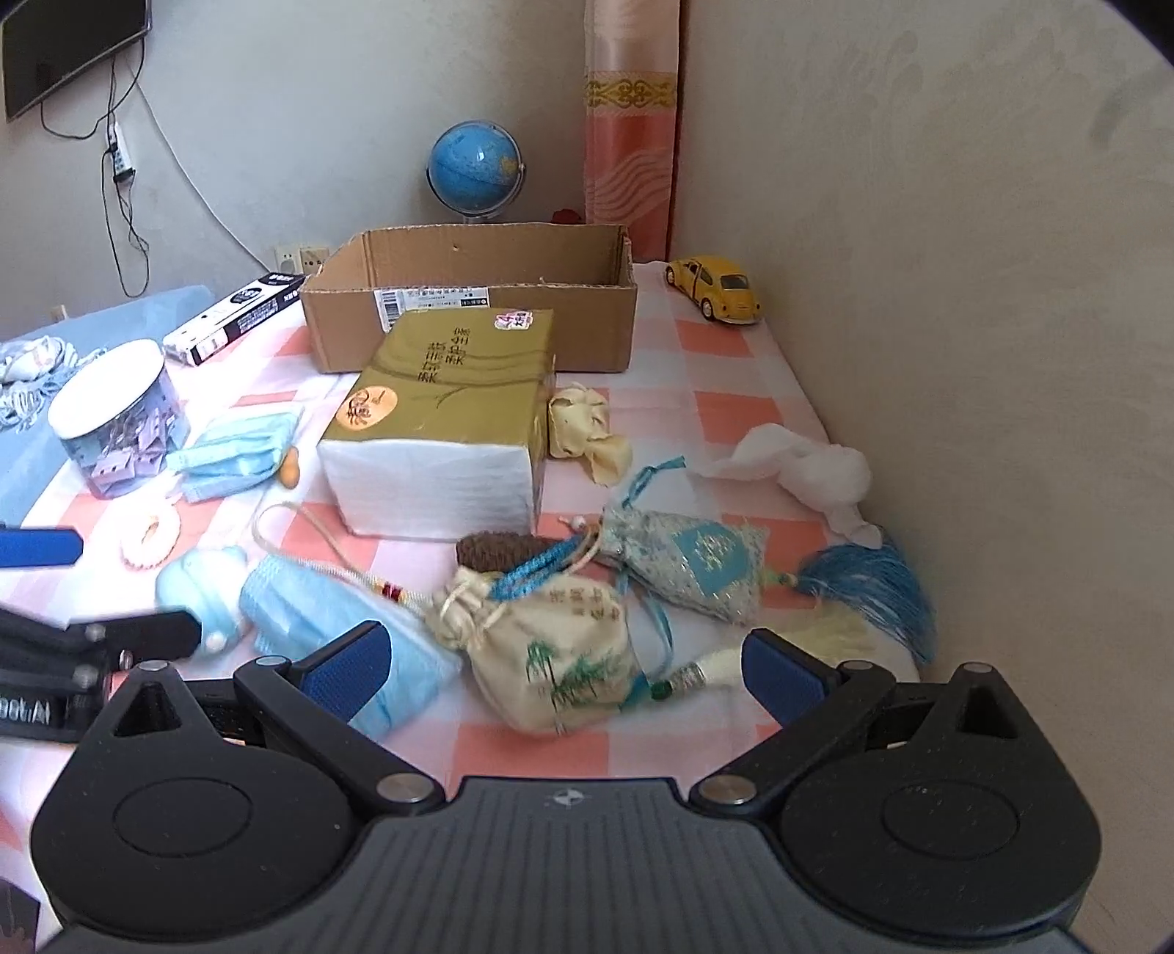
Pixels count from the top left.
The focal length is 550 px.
A rangefinder aimed at the yellow toy car at [715, 282] accidentally measured the blue-green brocade sachet at [698, 564] instead. Is the resulting reading for the yellow toy car at [715, 282] too high or too low?
Answer:
too low
Which side of the image, left or right, is farther from the white tissue at [829, 478]?
Answer:
left
Reading the picture as a north-up map, is the white tissue at [829, 478] further north than the yellow toy car at [715, 282]?
Answer:
no
If an object sitting exactly at the photo's centre swapped places with the white tissue at [829, 478], which way would that object move, left or right?
Answer:
right
If the yellow toy car at [715, 282] and the white tissue at [829, 478] were towed in a line straight toward the camera, would the white tissue at [829, 478] be in front?
Answer:
yes
